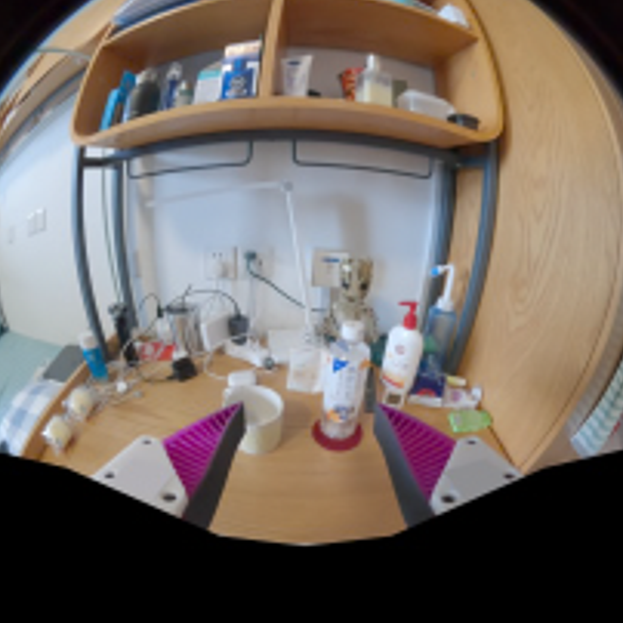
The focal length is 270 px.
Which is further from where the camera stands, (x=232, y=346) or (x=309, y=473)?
(x=232, y=346)

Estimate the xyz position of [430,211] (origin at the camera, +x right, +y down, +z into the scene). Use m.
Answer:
(0.309, -0.257, 0.616)

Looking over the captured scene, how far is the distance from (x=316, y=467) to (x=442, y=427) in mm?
250

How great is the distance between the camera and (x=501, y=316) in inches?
16.60

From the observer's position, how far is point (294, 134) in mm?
428

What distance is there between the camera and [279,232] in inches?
24.54

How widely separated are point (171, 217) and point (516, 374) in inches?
32.89

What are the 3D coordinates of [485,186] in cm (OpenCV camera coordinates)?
(33.6, -23.4, 39.2)

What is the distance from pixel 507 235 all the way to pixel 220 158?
64.4 centimetres

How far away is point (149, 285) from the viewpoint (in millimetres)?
658

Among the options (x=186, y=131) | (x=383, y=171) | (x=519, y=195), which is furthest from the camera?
(x=383, y=171)

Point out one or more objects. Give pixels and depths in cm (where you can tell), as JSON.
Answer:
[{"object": "clear plastic bottle", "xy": [343, 387]}, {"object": "white pump bottle", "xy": [402, 353], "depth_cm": 49.4}, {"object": "red coaster", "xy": [337, 445], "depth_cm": 40.6}, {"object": "wooden panel", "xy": [538, 297]}, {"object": "white mug", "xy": [260, 420]}, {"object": "wooden shelf", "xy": [269, 112], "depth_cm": 32.7}]

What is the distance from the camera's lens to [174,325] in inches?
21.66

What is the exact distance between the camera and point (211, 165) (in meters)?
0.544

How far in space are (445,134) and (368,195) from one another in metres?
0.276

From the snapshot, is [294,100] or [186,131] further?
[186,131]

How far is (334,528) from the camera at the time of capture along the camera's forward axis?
0.266 metres

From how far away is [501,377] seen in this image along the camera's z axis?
0.409 metres
